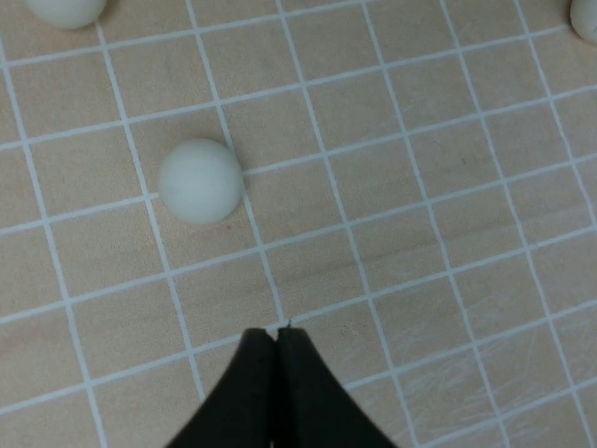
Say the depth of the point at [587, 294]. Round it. About 13 inches from the camera.
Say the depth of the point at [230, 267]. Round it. About 11 inches from the camera.
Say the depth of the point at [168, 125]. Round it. About 11 inches from the camera.
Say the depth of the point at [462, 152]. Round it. About 13 inches from the camera.
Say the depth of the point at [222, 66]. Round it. About 12 inches from the camera.
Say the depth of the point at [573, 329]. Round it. About 13 inches from the camera.
